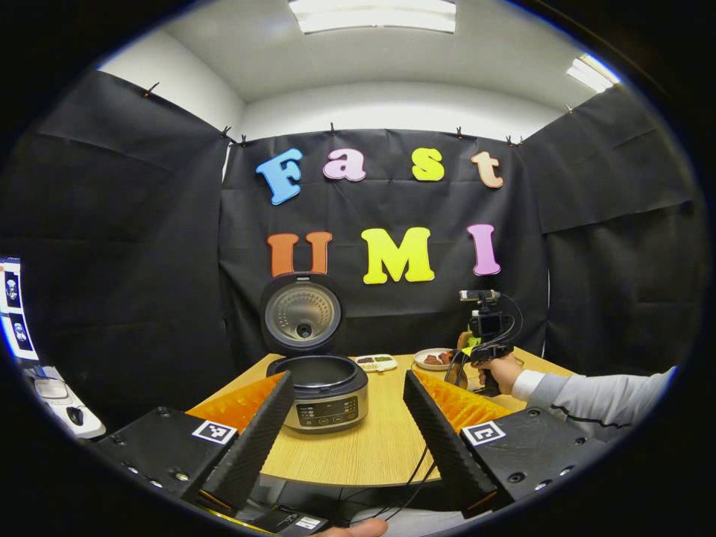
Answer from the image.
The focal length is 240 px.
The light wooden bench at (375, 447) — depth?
13.3 inches
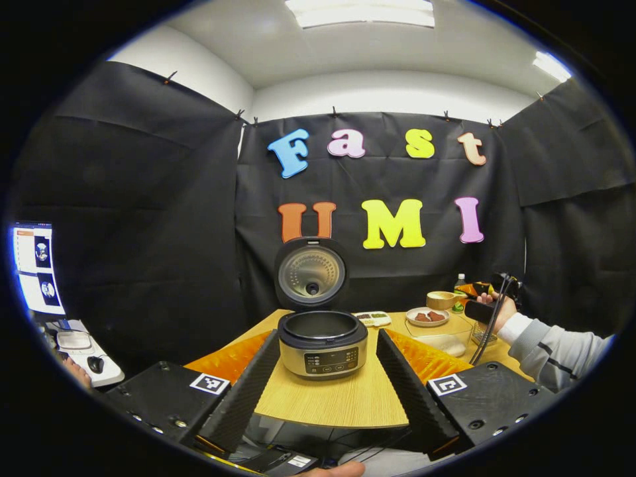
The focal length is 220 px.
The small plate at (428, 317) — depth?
29.7 inches
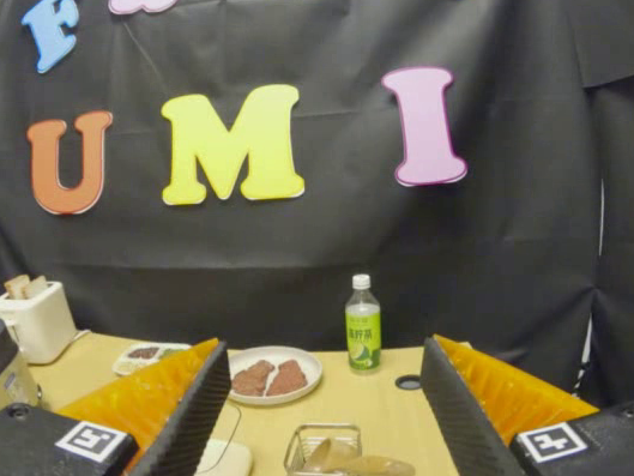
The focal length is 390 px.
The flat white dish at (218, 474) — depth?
13.8 inches
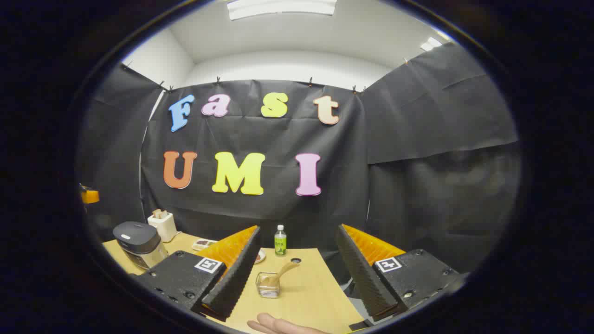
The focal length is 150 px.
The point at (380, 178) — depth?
34.4 inches
